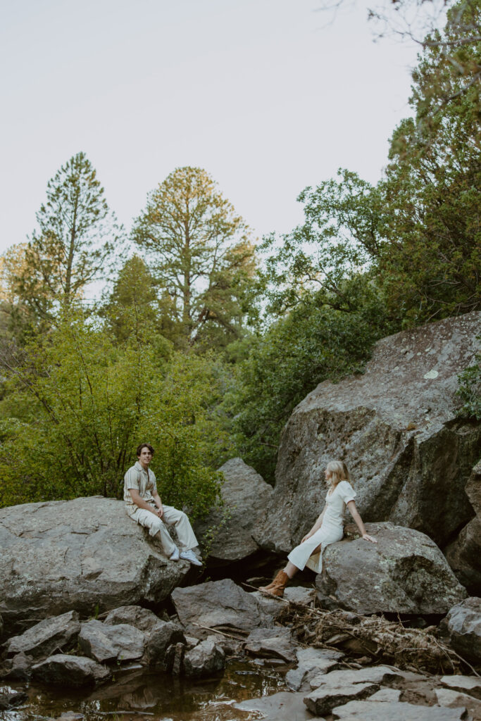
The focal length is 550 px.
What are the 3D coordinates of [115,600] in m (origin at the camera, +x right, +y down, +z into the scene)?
(-1.63, 3.13, 7.20)

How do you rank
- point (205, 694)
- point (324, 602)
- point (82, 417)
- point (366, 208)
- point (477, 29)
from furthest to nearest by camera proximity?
point (366, 208) > point (82, 417) > point (324, 602) > point (205, 694) > point (477, 29)

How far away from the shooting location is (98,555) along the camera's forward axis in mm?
7555

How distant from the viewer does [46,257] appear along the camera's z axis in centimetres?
2333

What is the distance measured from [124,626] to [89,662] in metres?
0.82

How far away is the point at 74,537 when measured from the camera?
7809mm

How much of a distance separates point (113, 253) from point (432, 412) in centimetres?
1914

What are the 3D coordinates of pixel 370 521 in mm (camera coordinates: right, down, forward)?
(1994, 2463, 8453)

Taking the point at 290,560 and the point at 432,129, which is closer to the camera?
the point at 432,129

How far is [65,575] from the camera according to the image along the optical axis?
7242 mm

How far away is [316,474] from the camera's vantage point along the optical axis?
9.70m

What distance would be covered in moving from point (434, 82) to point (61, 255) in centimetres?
2250

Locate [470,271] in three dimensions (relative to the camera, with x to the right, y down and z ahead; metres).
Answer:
(4.51, -1.75, 10.82)

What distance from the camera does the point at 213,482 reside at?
10820mm

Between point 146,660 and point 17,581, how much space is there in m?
2.26

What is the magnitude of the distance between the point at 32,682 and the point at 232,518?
6.20 metres

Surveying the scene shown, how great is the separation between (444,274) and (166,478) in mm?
6811

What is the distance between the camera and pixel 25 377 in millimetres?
10055

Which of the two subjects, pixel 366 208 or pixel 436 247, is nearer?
pixel 436 247

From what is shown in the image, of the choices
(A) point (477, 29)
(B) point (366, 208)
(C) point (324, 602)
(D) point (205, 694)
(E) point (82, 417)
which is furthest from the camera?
(B) point (366, 208)

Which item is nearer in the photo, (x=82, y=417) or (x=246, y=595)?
(x=246, y=595)

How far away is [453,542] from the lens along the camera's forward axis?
325 inches

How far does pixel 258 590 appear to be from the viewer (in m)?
8.59
